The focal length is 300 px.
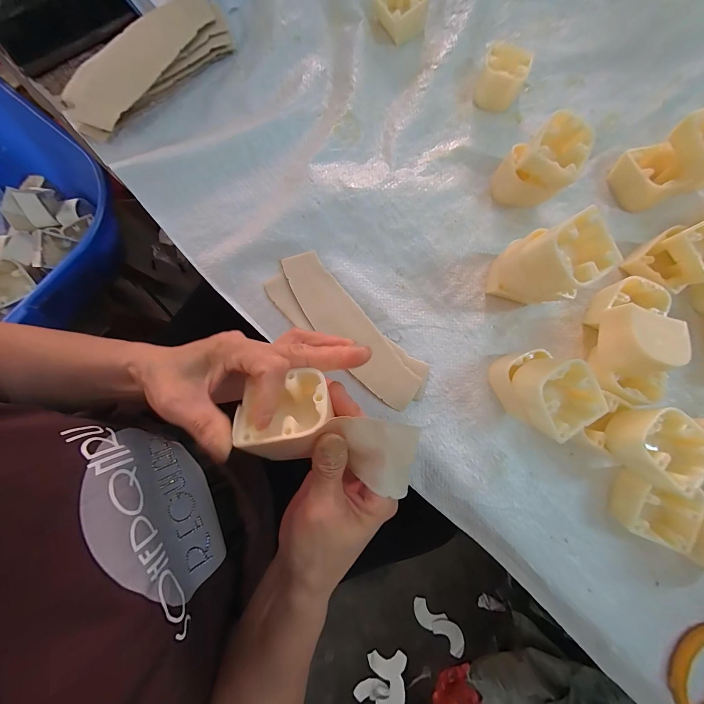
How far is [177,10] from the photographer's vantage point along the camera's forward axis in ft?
1.056

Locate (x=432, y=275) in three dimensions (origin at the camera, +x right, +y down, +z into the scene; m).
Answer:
(0.083, -0.079, 0.313)

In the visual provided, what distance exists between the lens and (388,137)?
339mm

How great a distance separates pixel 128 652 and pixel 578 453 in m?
0.364

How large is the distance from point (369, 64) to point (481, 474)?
1.528 ft

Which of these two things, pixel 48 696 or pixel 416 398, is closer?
pixel 48 696

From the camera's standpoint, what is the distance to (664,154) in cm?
31.7

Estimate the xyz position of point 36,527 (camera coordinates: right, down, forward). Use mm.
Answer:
(-173, 96, 166)

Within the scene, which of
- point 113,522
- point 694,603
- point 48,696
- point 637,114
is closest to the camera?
point 48,696

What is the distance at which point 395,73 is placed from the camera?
14.15 inches

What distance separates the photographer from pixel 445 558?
3.042 feet

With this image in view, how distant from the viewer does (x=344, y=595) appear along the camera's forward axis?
92.9 centimetres

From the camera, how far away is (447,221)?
0.318 metres

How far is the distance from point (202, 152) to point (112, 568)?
366mm

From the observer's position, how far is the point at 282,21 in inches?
13.97

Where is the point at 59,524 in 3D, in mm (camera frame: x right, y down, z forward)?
(-167, 98, 173)

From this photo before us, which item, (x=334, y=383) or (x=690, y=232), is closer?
(x=334, y=383)

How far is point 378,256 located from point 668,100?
0.401 meters

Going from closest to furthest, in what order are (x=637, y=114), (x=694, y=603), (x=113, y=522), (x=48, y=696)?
(x=48, y=696) → (x=113, y=522) → (x=694, y=603) → (x=637, y=114)

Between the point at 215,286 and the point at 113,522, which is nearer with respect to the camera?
the point at 113,522

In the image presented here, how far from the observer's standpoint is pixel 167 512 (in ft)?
0.785

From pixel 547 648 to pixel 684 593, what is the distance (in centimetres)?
63.0

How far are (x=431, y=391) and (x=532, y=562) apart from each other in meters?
0.175
